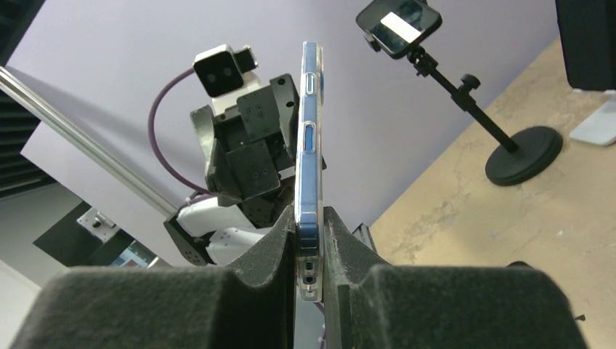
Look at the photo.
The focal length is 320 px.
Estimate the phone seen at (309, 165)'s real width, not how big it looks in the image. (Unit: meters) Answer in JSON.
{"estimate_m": 0.011}
